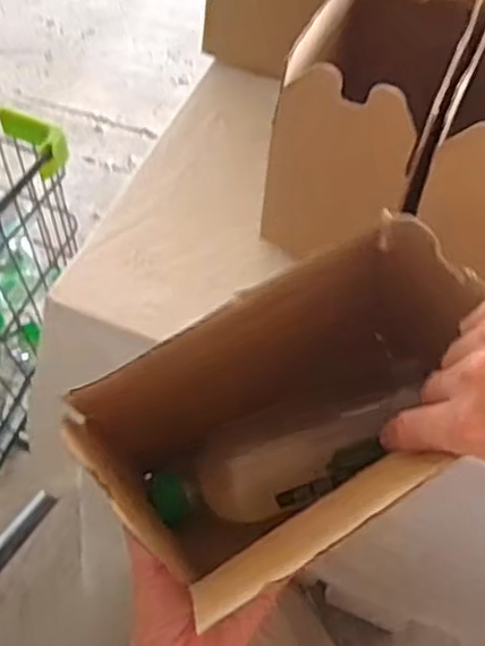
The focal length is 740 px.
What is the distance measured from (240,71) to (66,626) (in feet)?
2.97

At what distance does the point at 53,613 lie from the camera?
120.8 cm

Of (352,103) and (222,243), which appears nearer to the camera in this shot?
(352,103)

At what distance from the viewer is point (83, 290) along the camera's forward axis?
0.60 metres

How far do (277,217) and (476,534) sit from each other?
2.306ft

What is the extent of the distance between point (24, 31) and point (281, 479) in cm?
183.6

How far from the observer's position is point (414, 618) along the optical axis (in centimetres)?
110.0

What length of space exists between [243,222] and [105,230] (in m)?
0.12

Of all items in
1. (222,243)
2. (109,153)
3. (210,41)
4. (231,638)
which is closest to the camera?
(231,638)

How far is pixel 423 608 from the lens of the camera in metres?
1.10

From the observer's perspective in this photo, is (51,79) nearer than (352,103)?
No

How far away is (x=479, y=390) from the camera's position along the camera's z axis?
299 mm

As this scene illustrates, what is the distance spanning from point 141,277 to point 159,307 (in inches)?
1.24

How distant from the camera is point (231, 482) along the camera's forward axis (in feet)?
1.64

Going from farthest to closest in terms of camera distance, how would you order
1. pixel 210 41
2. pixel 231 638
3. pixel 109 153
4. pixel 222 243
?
pixel 109 153 > pixel 210 41 > pixel 222 243 > pixel 231 638

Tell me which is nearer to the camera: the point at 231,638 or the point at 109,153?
the point at 231,638

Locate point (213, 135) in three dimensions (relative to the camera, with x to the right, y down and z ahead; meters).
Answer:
(-0.027, -0.177, 0.685)

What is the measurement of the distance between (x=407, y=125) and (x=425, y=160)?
0.03 meters

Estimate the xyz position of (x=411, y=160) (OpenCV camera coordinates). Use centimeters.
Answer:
(11.5, -11.0, 48.6)

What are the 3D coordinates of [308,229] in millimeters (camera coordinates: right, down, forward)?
(53, -75, 582)

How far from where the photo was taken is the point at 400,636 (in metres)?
1.09

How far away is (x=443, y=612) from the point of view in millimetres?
1101

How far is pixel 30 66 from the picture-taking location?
190.9 cm
